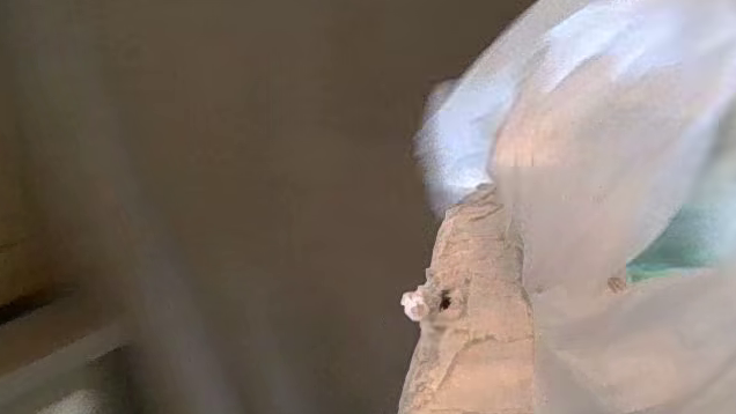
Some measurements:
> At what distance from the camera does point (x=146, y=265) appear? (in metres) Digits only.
1.89
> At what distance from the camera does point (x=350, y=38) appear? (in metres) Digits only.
1.13
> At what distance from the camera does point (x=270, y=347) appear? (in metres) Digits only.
1.60
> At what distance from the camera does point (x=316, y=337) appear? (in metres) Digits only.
1.45
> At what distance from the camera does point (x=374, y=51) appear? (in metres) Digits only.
1.10
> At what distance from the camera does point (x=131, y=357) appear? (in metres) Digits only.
2.08
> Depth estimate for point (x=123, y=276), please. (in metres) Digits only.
2.03
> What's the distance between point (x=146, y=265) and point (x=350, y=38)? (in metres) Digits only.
1.00
